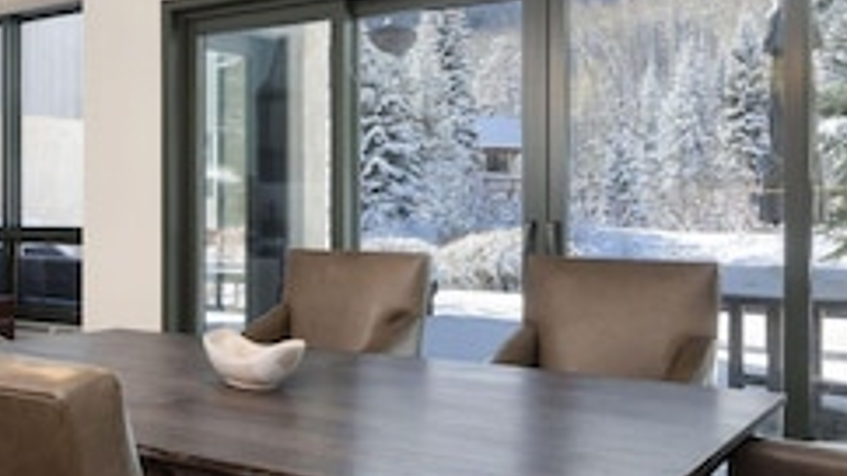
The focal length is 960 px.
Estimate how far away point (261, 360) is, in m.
2.039
